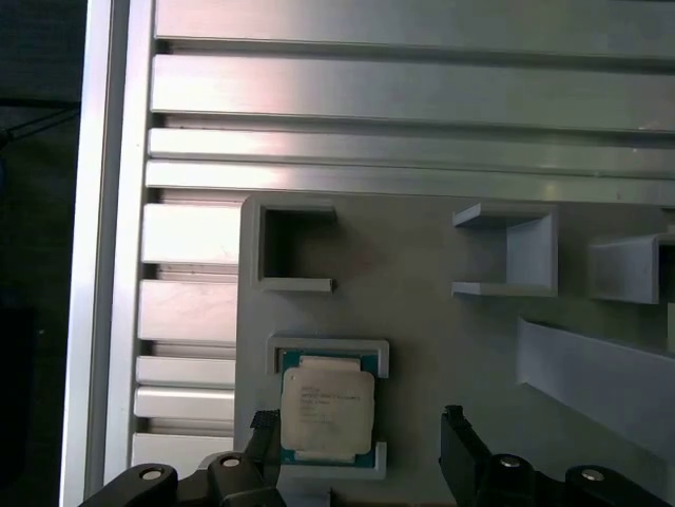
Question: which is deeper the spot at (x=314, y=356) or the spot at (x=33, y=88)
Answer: spot at (x=33, y=88)

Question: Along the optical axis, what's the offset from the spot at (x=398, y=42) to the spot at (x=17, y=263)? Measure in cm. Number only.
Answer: 85.3

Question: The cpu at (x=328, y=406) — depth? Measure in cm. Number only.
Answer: 19.5

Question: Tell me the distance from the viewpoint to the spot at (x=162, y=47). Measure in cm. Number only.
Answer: 22.7

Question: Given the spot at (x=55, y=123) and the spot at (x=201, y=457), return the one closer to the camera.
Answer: spot at (x=201, y=457)

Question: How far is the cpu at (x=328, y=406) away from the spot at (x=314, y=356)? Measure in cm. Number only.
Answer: 2.4

